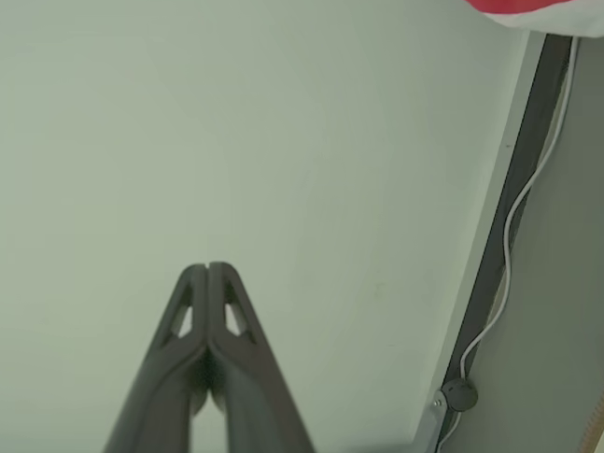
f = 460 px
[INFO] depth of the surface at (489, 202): 689 millimeters
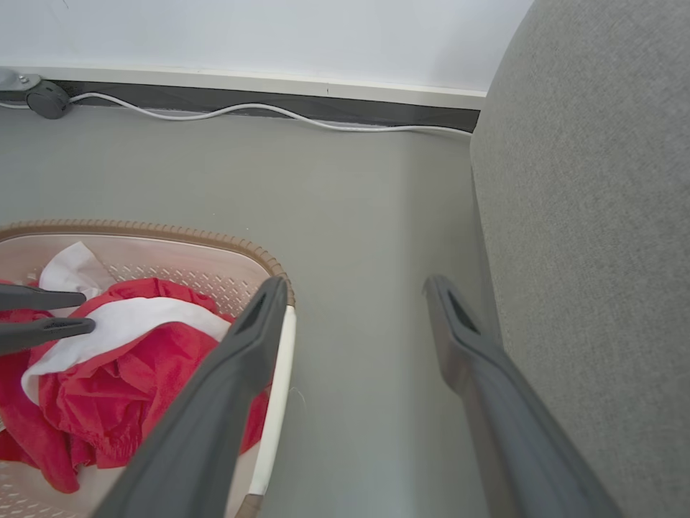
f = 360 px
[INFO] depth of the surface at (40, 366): 232 millimeters
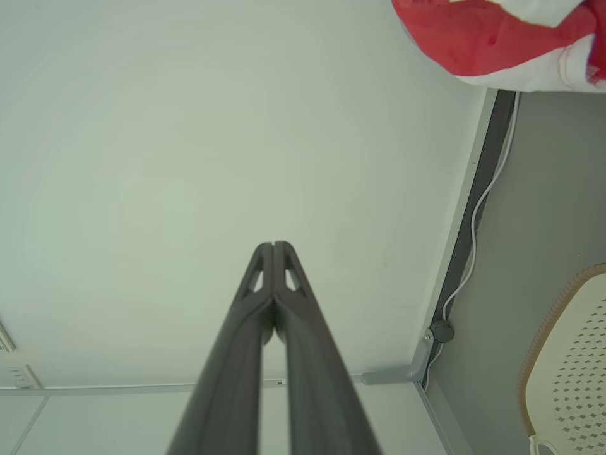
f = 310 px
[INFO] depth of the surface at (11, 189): 514 millimeters
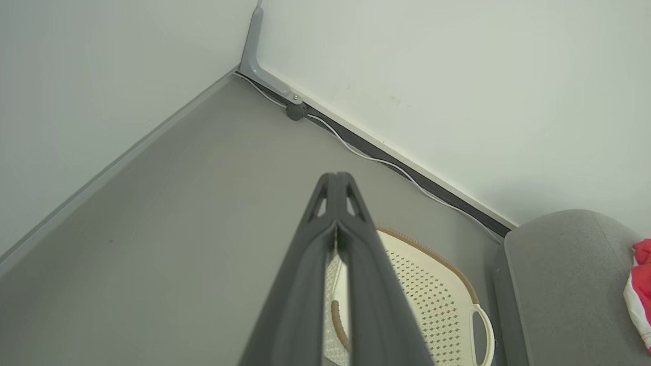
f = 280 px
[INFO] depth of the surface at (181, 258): 429 millimeters
